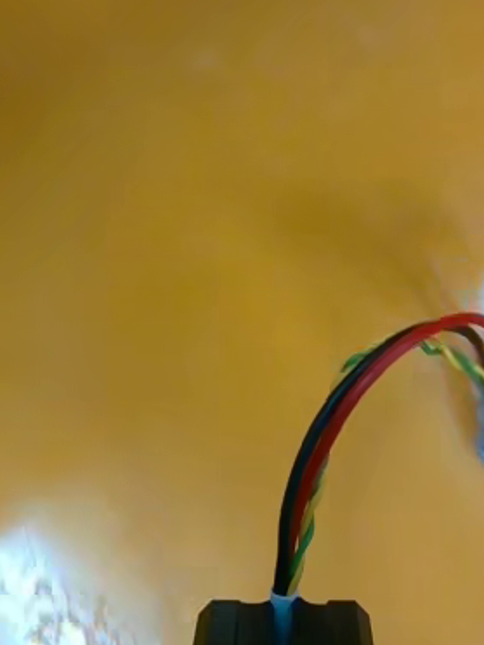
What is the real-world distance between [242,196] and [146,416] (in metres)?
0.049

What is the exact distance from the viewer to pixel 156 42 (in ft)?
0.390

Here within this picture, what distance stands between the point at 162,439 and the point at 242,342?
0.027 meters

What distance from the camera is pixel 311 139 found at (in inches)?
4.87

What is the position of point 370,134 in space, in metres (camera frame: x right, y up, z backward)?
(0.024, 0.035, -0.123)

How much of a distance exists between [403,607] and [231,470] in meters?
0.053

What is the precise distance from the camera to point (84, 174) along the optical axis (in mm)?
127

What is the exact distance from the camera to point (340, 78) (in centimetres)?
12.0

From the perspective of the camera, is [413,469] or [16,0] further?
[413,469]

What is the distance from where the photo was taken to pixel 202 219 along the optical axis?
0.129m

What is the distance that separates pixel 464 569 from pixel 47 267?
0.111 m

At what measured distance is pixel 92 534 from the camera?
0.152 meters

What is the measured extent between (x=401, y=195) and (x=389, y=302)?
21 mm

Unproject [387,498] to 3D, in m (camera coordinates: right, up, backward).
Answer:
(0.031, -0.038, -0.147)

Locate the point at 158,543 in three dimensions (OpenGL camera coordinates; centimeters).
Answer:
(-1.8, -4.8, -15.2)

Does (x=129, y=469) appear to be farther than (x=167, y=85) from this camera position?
Yes

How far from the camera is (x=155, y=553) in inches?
6.02

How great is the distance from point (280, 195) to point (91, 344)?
47mm

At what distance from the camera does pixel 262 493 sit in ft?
0.484

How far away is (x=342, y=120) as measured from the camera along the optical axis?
12.2 centimetres
